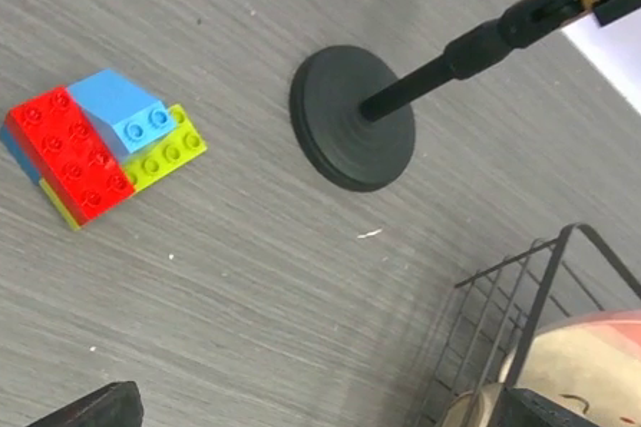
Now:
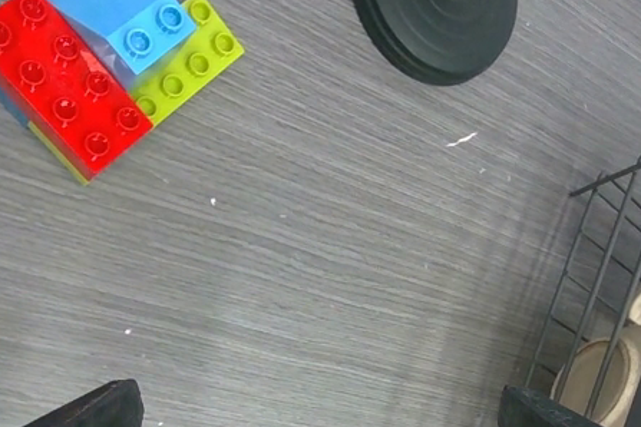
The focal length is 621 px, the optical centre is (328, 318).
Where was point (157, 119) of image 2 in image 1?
[137, 188]
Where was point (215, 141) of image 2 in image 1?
[178, 211]
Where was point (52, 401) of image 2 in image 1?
[24, 397]
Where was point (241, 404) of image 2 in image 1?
[177, 420]
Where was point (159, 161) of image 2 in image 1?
[133, 221]
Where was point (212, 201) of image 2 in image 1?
[171, 256]
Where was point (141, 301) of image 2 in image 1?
[106, 326]
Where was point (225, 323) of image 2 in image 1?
[171, 352]
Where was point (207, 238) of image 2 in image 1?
[163, 284]
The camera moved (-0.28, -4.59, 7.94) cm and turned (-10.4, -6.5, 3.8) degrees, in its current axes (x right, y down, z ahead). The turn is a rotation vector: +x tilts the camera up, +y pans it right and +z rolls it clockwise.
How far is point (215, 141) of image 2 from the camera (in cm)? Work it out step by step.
In image 1: (178, 211)
Lens distortion: small
Corrected for the turn = (178, 211) rotated by (10.4, 6.5, -3.8) degrees = (235, 102)
Shift in y = 102 − 141 = -39 px
Pixels from centre = 102 − 318 = -216 px
Depth = (focal length × move down − pixels from centre × move ahead) / shift = (621 × (-4.59) − (-216) × 7.94) / (-39) = (-2850.39 − (-1715.04)) / (-39) = -1135.35 / (-39) = 29.1 cm
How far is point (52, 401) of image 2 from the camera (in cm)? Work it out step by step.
In image 1: (24, 397)
Lens distortion: small
Corrected for the turn = (24, 397) rotated by (10.4, 6.5, -3.8) degrees = (111, 299)
Shift in y = 299 − 401 = -102 px
Pixels from centre = 299 − 318 = -19 px
Depth = (focal length × move down − pixels from centre × move ahead) / shift = (621 × (-4.59) − (-19) × 7.94) / (-102) = (-2850.39 − (-150.86)) / (-102) = -2699.53 / (-102) = 26.5 cm
